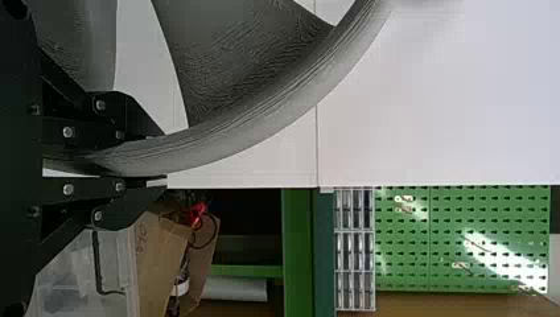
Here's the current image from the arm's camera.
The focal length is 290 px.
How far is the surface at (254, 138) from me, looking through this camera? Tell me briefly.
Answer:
The depth at the surface at (254, 138) is 11.2 cm.
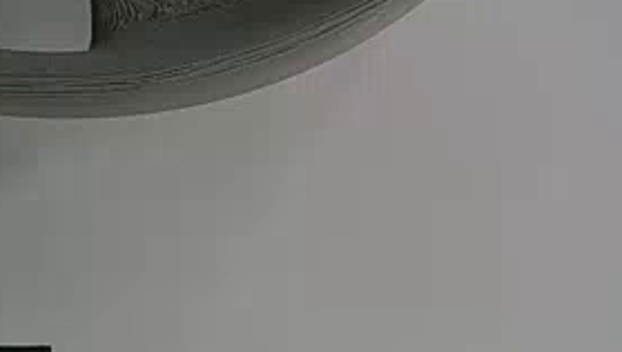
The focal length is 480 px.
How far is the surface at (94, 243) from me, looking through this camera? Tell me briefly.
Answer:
The depth at the surface at (94, 243) is 21.7 cm.
